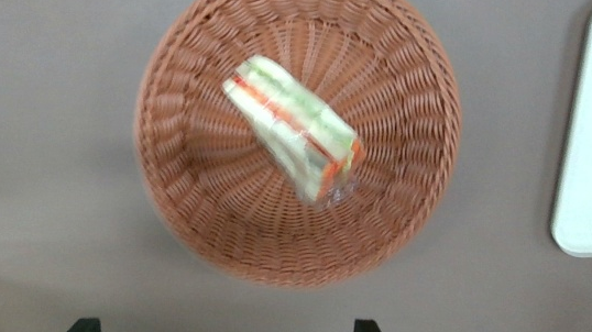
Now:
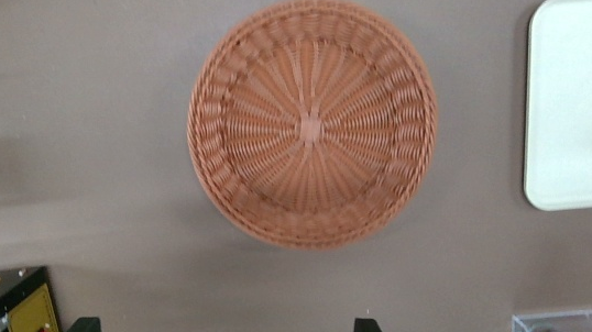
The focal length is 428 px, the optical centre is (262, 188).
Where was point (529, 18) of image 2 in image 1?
[590, 13]
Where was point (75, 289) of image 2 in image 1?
out of view
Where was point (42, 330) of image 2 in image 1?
out of view
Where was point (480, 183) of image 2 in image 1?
[499, 214]
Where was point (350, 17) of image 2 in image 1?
out of view
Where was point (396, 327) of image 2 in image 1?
out of view
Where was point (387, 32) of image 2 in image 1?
[408, 18]
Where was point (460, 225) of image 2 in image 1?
[469, 263]
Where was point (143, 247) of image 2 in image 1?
[82, 262]
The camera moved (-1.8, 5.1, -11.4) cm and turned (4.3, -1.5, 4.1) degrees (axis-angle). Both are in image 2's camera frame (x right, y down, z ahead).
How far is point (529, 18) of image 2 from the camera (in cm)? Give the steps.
Match in image 1: (590, 13)
Lens distortion: small
With the camera's turn undone = (590, 13) rotated by (-4.3, 1.5, -4.1) degrees = (586, 23)
Disparity in x = 586 − 529 = 57 px
Pixels from centre = 586 − 262 = 324 px
Depth = (focal length × move right − pixels from centre × move ahead) / disparity = (428 × (-1.8) − 324 × (-11.4)) / 57 = (-770.4 − (-3693.6)) / 57 = 2923.2 / 57 = 51.3 cm
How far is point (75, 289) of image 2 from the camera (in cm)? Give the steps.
Match in image 1: out of view, so can't triangulate
Depth by eye ≈ 60.5 cm
